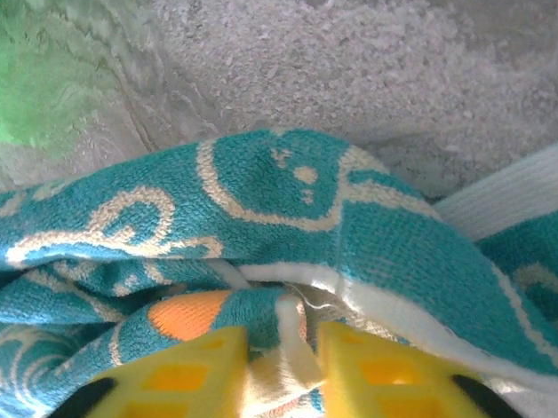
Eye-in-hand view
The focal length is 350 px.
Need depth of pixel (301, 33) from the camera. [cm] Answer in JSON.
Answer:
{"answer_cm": 11}
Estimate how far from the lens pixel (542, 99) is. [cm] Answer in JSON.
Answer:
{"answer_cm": 8}
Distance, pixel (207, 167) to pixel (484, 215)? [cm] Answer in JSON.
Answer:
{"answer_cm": 8}
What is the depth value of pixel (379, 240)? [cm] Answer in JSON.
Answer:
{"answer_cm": 8}
